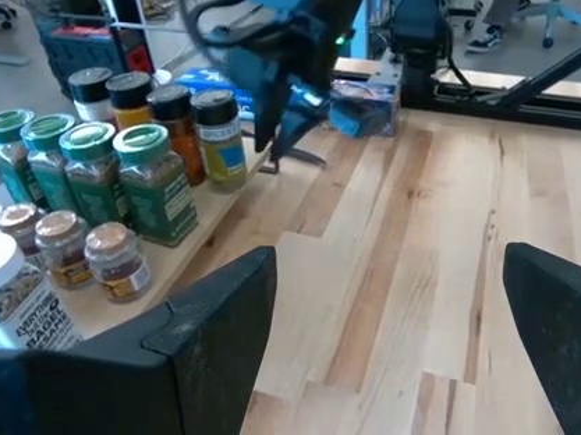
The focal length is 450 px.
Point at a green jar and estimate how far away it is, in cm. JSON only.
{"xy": [85, 142], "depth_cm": 37.1}
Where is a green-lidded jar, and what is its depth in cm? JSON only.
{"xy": [153, 169], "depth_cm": 37.8}
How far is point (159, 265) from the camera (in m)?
0.404
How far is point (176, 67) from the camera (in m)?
3.162
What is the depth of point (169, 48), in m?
3.445
